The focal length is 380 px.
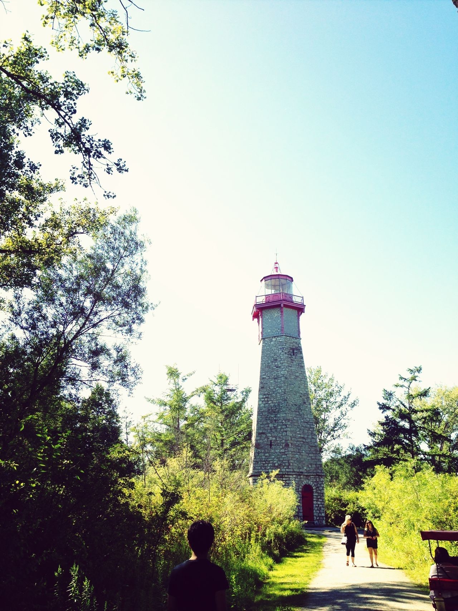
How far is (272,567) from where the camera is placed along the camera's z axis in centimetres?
1026

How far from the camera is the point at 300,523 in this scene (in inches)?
704

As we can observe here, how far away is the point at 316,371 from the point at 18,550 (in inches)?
1332

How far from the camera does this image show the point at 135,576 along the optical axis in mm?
5590

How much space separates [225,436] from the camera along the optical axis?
30.3 m

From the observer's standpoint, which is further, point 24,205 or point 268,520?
point 268,520

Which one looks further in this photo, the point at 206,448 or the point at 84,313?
the point at 206,448

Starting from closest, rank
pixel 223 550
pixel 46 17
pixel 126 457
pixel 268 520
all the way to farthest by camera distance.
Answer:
1. pixel 46 17
2. pixel 126 457
3. pixel 223 550
4. pixel 268 520

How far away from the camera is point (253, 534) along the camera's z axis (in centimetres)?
1148

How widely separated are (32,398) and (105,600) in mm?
4375

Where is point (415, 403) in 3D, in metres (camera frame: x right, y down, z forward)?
(14.44, 7.61, 29.03)

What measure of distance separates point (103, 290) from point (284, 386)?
14.2 meters

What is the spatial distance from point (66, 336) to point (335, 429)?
28.9m

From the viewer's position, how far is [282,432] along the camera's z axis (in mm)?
22547

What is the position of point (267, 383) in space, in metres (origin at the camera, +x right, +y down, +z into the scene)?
(2.46, 5.02, 24.03)

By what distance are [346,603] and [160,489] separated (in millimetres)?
4196

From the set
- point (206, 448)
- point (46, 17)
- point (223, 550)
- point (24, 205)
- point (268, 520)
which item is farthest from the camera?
point (206, 448)

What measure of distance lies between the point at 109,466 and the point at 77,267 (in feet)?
28.7

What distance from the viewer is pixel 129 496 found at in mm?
6816

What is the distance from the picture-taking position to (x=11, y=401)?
572 cm

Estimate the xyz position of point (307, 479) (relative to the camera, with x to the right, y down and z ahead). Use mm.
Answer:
(4584, 10195, 22000)

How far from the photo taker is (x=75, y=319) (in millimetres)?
12430

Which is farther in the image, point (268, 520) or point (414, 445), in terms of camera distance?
point (414, 445)
